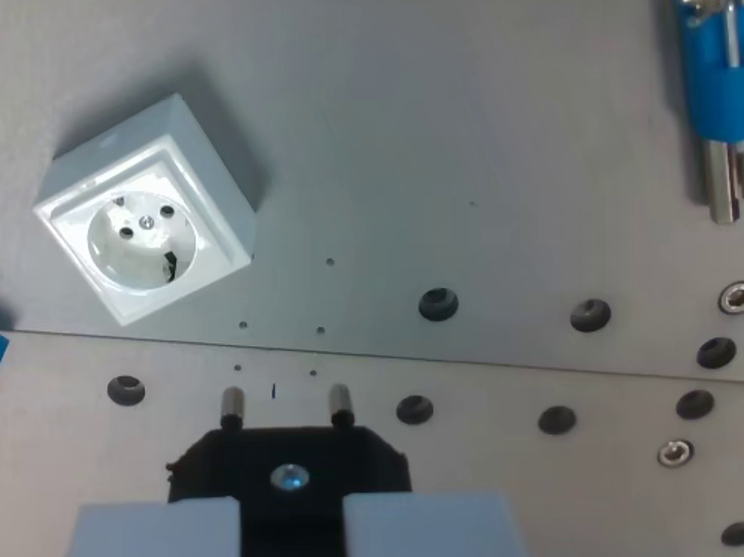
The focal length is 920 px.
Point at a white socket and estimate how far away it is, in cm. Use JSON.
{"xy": [144, 208], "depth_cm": 35.1}
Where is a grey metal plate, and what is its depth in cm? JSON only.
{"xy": [436, 94], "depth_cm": 36.5}
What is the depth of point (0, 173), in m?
0.378
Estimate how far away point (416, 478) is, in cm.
46.2
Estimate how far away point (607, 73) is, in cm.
36.3
